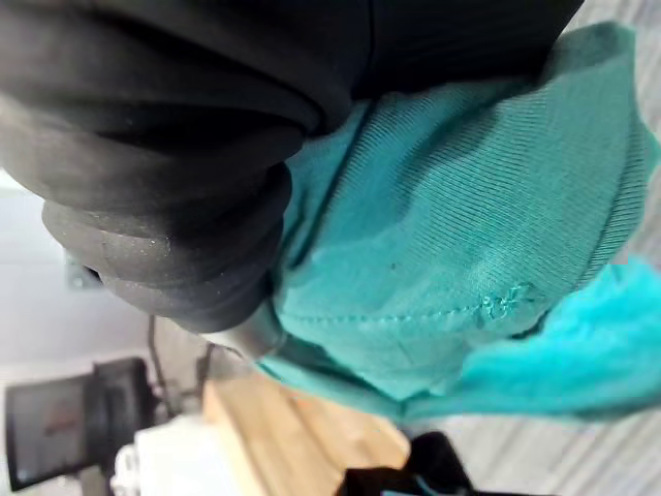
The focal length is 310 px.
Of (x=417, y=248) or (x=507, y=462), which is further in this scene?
(x=507, y=462)

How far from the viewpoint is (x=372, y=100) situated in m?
0.07

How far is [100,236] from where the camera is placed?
5.7 cm

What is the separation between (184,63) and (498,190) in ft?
0.20

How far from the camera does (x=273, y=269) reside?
90mm

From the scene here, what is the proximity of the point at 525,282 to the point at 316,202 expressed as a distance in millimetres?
53

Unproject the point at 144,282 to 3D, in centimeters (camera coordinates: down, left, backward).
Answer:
(0.5, 4.0, -7.0)

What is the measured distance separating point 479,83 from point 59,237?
0.10 metres

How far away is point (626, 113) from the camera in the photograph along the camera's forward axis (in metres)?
0.08

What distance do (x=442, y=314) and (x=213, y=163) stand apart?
0.07 metres

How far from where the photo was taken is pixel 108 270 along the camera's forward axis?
66mm

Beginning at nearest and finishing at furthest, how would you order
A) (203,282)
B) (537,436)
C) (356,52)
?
(356,52)
(203,282)
(537,436)

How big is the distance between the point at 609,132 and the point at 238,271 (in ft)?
0.33

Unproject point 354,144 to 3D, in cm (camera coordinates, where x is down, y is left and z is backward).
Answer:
(-2.6, -0.7, -7.0)

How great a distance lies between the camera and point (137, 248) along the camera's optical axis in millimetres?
61

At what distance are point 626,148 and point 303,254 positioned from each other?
0.09 m

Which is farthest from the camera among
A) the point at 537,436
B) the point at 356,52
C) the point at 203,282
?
the point at 537,436

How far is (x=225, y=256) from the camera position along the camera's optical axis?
66 millimetres

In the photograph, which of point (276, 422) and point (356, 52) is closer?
point (356, 52)

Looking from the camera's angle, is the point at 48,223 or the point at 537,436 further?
the point at 537,436

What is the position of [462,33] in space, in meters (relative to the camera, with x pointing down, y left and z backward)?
(-0.045, -0.028, -0.062)

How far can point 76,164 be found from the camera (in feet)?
0.13

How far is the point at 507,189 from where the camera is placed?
0.07 m
